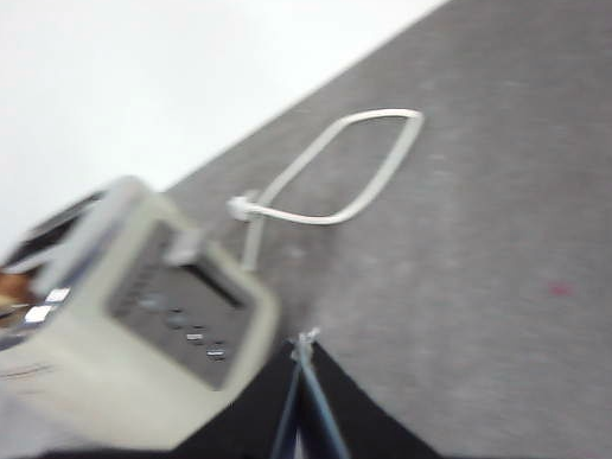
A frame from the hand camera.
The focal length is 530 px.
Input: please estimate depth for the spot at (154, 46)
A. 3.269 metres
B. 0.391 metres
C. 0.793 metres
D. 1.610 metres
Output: C
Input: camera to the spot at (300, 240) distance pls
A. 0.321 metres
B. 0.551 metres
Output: B
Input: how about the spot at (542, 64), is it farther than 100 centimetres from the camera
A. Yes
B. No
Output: B
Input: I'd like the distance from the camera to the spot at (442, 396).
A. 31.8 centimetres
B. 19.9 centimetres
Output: A
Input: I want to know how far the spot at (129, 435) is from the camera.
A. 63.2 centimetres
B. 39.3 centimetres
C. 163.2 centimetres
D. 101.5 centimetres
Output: B
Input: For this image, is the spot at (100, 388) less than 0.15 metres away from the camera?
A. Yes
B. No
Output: B
